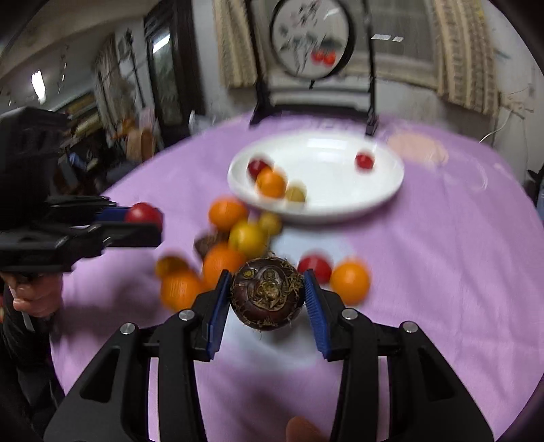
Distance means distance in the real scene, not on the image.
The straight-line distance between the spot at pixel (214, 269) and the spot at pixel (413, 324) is 14.0cm.
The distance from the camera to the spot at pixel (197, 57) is 120.1cm.
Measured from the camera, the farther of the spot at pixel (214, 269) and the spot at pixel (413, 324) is the spot at pixel (214, 269).
